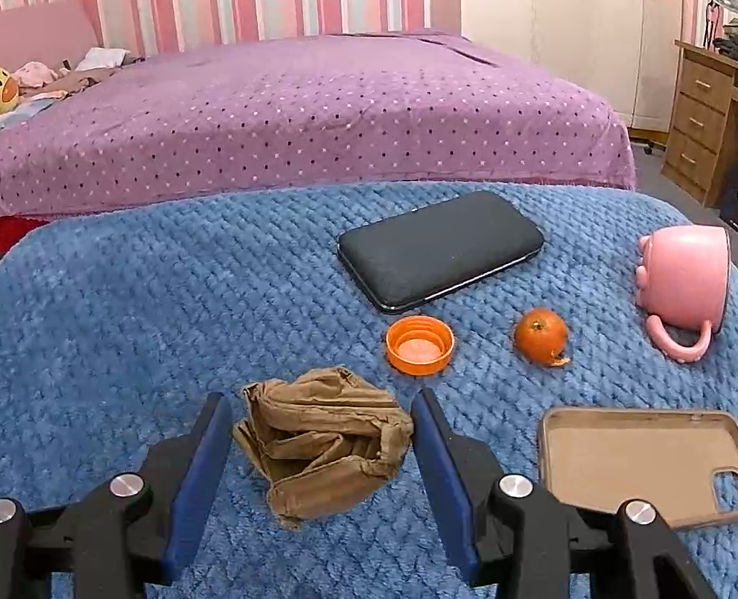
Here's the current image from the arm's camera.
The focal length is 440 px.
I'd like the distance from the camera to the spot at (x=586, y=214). 0.372 m
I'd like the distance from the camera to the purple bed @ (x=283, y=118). 0.843 m
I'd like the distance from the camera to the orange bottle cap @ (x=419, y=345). 0.261 m
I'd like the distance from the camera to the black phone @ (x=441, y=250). 0.313 m
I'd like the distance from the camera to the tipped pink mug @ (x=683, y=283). 0.247 m
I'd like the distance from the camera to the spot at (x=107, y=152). 0.801 m
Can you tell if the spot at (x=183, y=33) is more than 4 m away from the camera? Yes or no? No
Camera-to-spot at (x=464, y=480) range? 0.080 m
